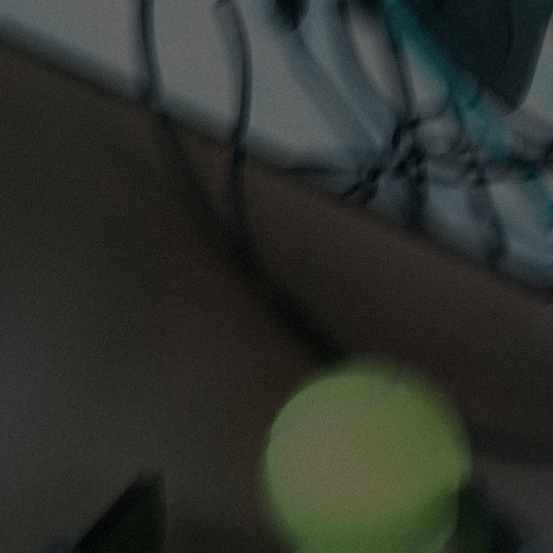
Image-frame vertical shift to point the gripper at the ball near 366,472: up
